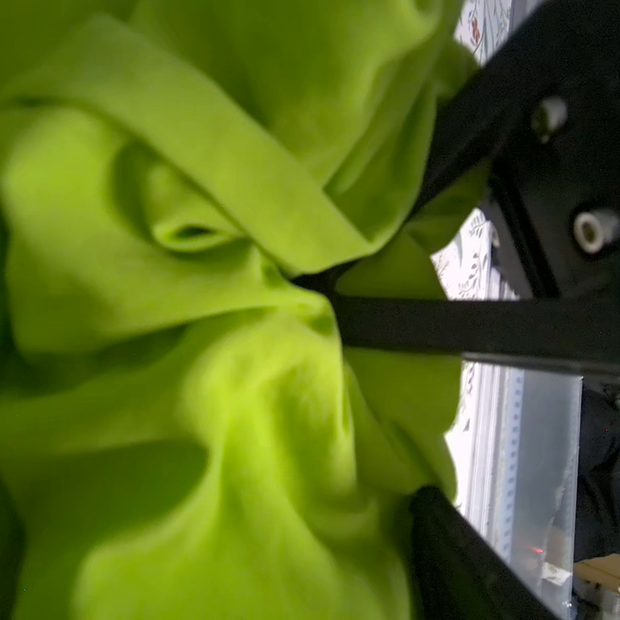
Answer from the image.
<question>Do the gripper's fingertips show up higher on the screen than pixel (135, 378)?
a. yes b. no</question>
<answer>b.</answer>
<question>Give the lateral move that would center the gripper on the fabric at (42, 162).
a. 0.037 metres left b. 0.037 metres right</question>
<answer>a.</answer>
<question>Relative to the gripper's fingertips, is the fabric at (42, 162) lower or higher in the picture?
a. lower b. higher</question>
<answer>b.</answer>
